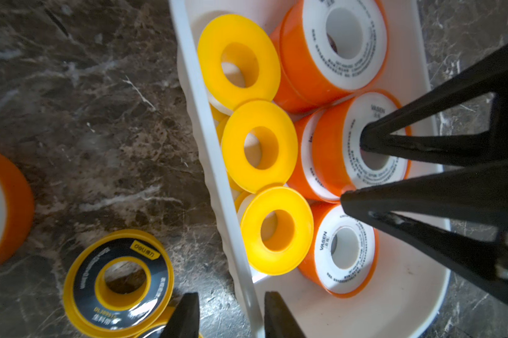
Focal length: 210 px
1. To drag the orange white-faced tape spool at <339, 265> toward the middle of the image, which side of it do you hold, right or left?
left
2. Hit the orange white-faced tape spool at <339, 265> sideways toward the nearest side edge of the frame. Which way is that, right or left?
right
